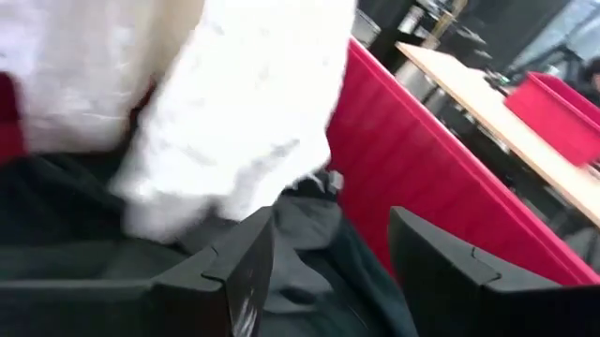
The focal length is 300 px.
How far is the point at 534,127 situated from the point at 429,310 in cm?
210.2

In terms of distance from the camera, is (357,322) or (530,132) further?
(530,132)

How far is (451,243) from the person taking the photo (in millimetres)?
77

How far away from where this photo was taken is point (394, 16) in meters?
2.457

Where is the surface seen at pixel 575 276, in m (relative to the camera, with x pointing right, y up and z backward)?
(0.250, -0.098, -0.278)

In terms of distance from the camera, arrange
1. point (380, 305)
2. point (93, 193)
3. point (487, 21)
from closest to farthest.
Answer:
point (93, 193) < point (380, 305) < point (487, 21)

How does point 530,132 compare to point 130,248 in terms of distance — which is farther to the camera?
point 530,132

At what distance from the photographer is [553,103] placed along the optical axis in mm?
1656

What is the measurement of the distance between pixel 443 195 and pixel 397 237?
0.290m

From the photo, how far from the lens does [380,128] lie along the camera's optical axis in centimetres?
41.0

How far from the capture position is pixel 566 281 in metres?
0.282

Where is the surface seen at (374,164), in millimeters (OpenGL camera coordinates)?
(98, 8, -420)

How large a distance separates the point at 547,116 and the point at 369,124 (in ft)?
5.898

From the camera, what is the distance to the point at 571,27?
7.903 feet

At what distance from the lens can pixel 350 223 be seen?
36.1cm

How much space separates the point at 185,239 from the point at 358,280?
186 millimetres

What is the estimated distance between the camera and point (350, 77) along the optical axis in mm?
433
